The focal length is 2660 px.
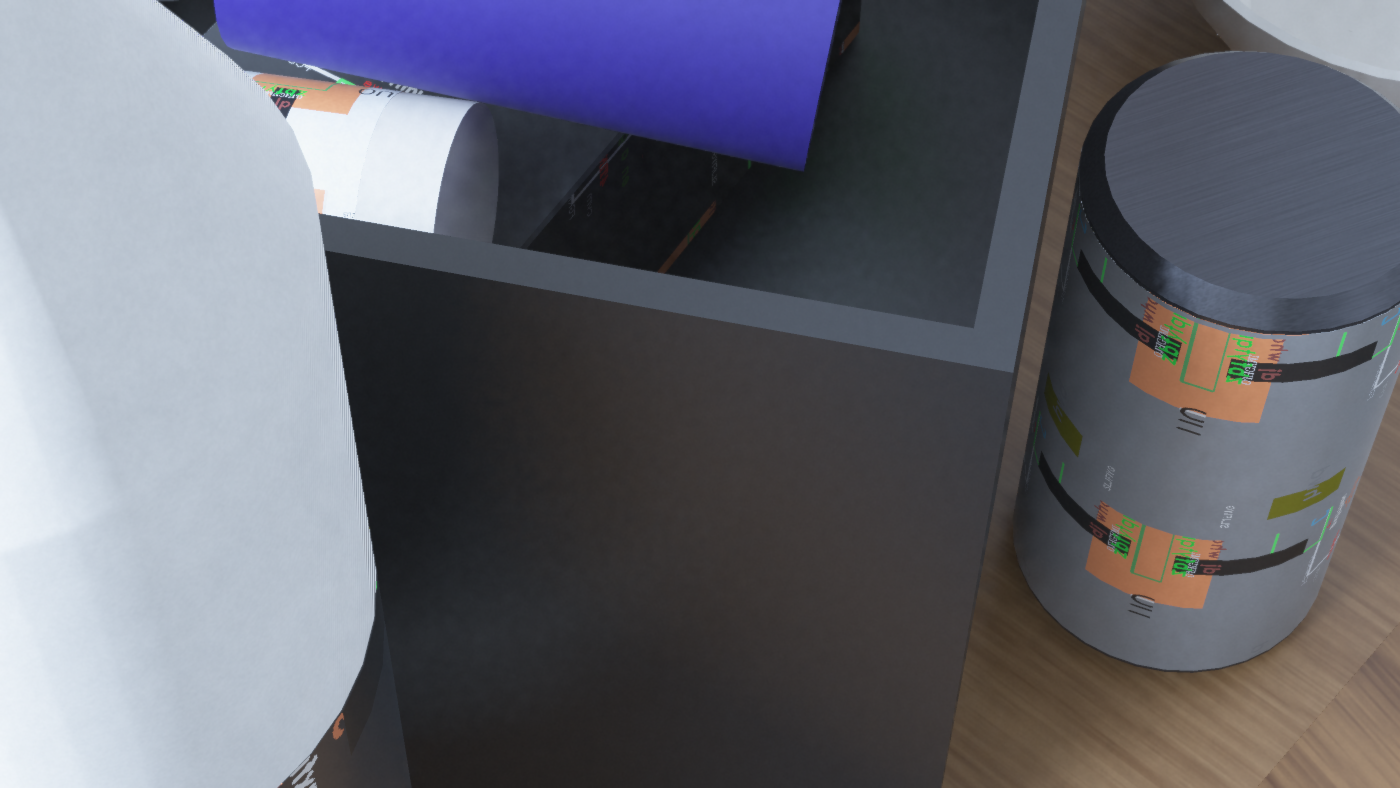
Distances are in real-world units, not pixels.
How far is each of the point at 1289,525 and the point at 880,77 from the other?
0.609 ft

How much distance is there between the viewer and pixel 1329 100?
0.48 metres

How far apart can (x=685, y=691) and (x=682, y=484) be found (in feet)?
0.21

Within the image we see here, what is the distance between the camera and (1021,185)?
405 millimetres

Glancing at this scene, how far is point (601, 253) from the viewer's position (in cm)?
56.8

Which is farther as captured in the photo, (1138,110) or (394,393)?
(1138,110)

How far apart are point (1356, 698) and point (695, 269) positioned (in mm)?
175

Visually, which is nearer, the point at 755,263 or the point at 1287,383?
the point at 1287,383

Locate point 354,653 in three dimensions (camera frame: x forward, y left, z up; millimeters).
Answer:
(366, 47, -36)

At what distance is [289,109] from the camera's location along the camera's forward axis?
0.49 m

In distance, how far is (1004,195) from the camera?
1.324ft

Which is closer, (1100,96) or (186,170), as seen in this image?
(186,170)

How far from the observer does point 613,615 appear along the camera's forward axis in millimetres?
461

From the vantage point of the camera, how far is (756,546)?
43.4 cm

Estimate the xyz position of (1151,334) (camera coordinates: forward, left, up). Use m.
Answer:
(0.468, -0.079, 0.010)

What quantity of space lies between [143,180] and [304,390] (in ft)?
0.13

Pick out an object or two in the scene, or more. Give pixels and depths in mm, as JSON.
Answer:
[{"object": "can", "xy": [1212, 358], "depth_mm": 464}]

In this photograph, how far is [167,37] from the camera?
0.30m
